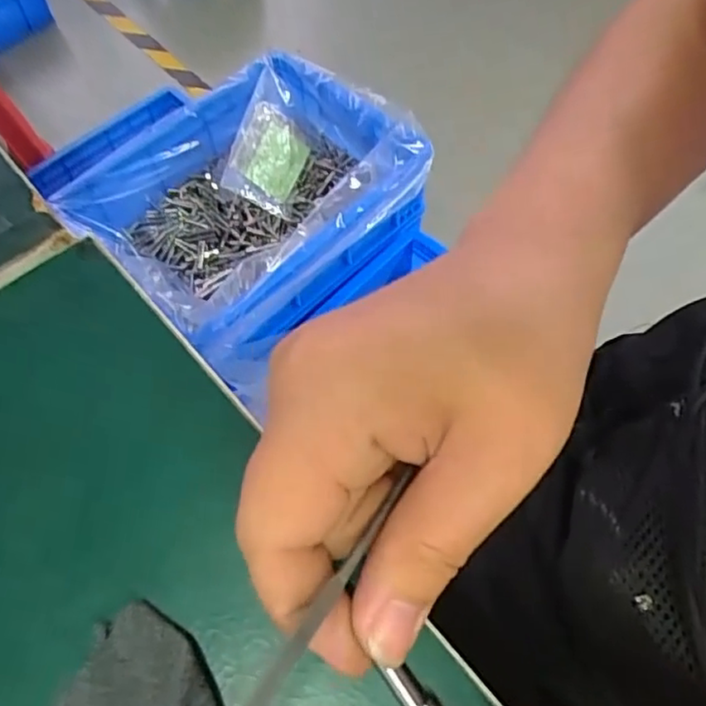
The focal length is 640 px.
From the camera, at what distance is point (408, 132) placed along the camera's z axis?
787 millimetres

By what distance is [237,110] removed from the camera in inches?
34.46

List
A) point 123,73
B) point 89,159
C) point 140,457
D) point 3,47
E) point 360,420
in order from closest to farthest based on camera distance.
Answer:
point 360,420
point 140,457
point 89,159
point 3,47
point 123,73

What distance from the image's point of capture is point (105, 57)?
1.332 metres

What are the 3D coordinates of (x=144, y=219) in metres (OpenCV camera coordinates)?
(-0.280, -0.180, 0.858)

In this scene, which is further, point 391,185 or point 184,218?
point 184,218

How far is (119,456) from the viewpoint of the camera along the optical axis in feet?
1.111

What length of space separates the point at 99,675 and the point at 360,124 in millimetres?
776

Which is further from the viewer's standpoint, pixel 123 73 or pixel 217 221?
pixel 123 73

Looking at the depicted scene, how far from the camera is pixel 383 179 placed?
2.532 feet

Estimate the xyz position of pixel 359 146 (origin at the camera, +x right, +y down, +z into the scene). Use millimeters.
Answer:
(8, -276, 852)

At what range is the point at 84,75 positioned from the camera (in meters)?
1.351

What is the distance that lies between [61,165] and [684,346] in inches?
38.84

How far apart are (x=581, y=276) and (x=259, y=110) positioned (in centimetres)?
74.0

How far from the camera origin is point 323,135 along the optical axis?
2.935 ft

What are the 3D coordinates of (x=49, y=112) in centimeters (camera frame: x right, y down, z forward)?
(-64.9, -51.4, 136.2)

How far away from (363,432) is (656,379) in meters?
0.260

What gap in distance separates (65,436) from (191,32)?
55.77 inches

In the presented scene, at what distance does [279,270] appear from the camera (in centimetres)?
70.9

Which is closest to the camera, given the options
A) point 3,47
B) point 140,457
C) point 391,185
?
point 140,457

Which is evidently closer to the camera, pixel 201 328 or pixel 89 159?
pixel 201 328

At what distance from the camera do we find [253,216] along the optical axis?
84.4cm

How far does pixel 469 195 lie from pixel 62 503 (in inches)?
74.64
